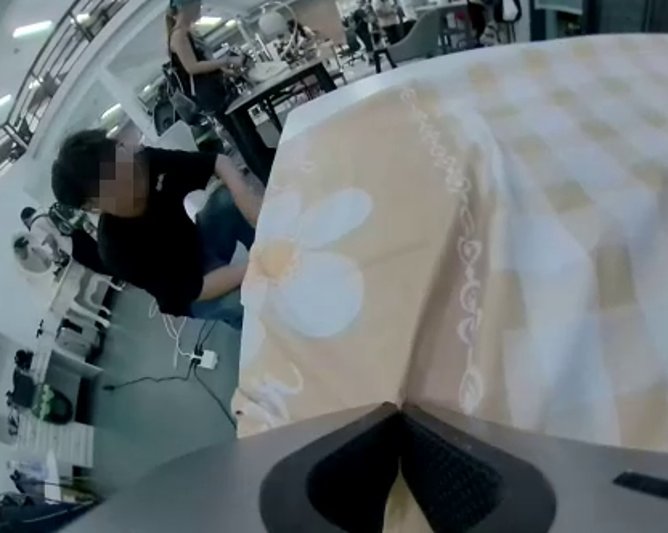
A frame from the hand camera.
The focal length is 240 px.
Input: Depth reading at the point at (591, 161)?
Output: Depth: 13.4 centimeters.
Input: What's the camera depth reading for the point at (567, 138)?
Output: The camera is 15.8 centimeters from the point at (567, 138).
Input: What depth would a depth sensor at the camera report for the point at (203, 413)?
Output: I'd estimate 113.3 centimeters.
